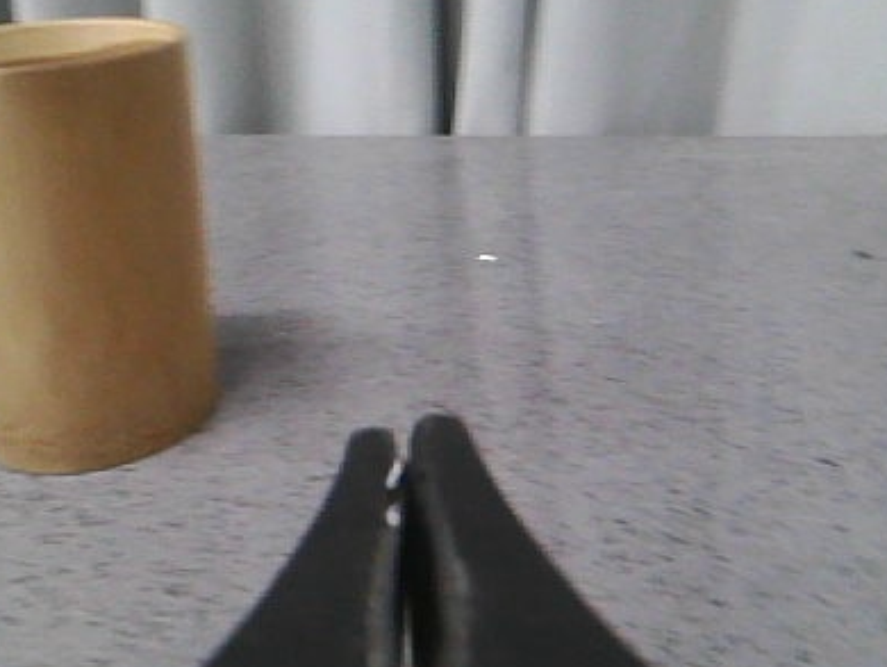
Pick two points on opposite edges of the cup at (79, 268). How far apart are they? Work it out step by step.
Actual size ≈ 14.6 cm
Endpoints: (42, 23), (110, 464)
Size in pixels = √((110 − 42)² + (464 − 23)²) = 446 px
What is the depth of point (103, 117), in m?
0.315
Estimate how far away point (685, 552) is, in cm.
29.8
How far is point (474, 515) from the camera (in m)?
0.091
